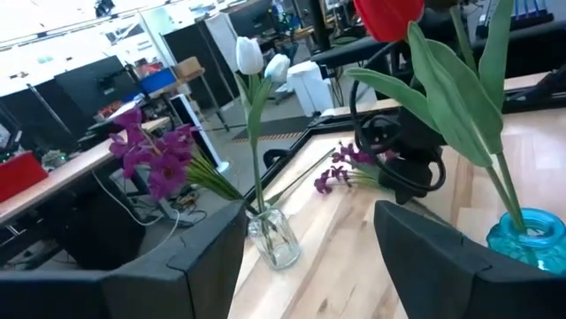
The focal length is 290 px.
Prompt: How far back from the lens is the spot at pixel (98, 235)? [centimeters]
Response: ~223.4 cm.

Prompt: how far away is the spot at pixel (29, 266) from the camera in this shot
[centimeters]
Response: ~227.0 cm.

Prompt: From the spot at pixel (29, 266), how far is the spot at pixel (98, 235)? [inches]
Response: ~24.9 in.

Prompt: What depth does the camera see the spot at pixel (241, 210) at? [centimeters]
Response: ~9.7 cm.

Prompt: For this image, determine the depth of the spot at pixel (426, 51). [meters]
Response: ~0.159 m.

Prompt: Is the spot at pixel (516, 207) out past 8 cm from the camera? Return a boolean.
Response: True

